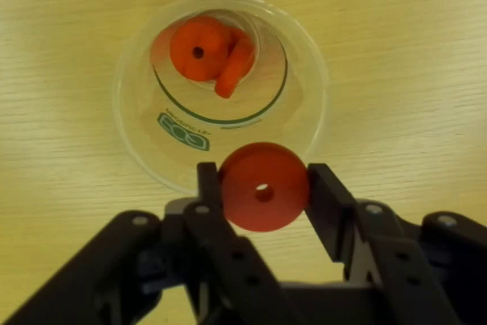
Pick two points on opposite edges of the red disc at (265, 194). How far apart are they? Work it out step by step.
Physical size: about 3.5 cm
Opposite edges: (259, 142), (270, 230)
Apparent size = sqrt((270 - 259)^2 + (230 - 142)^2) = 89 px
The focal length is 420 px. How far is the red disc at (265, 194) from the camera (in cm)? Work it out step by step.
Depth = focal length * physical size / apparent size = 420 * 3.5 / 89 = 16.5 cm
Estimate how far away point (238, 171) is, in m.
0.155
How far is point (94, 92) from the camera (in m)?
0.297
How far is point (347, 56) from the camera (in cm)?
27.7
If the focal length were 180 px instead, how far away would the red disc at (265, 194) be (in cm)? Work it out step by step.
Depth = focal length * physical size / apparent size = 180 * 3.5 / 89 = 7.1 cm
